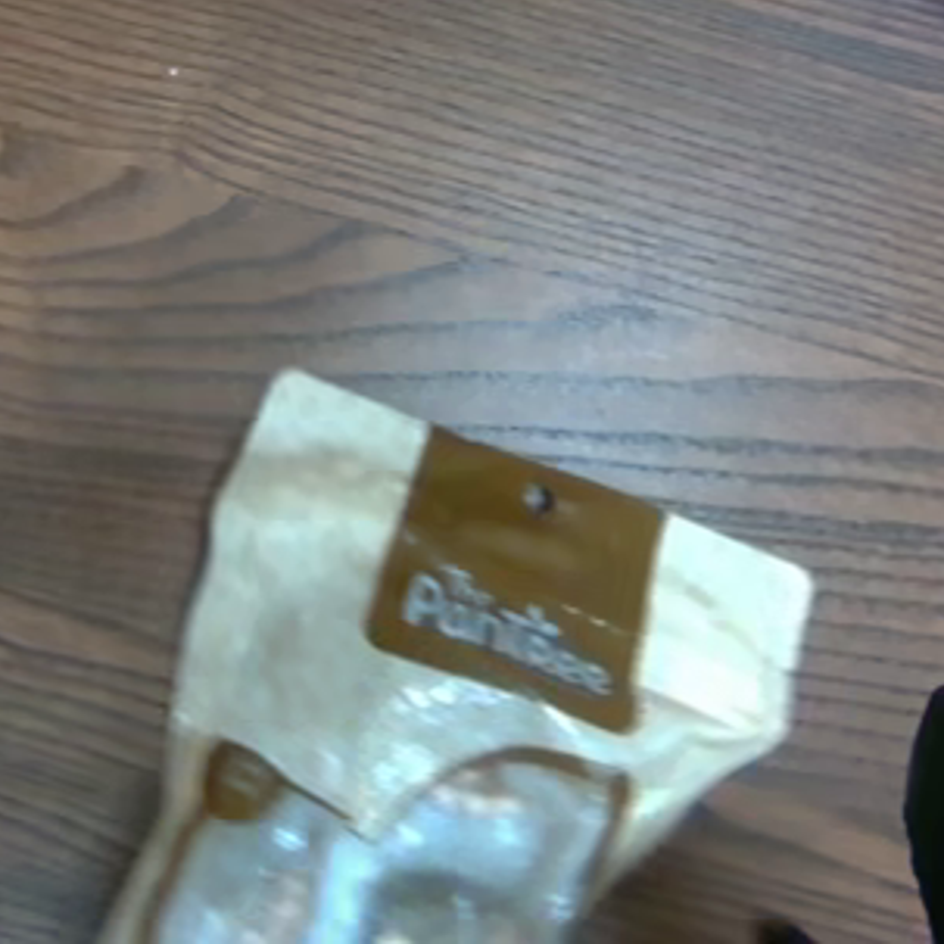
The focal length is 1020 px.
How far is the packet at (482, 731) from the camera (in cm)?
27.8
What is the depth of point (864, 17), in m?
0.294
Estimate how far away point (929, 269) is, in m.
0.290
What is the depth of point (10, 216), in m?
0.283
